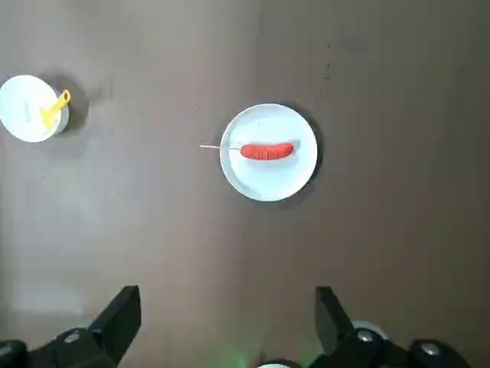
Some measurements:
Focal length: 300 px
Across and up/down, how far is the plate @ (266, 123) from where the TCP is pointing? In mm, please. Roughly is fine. 45 to the right, then 124 up
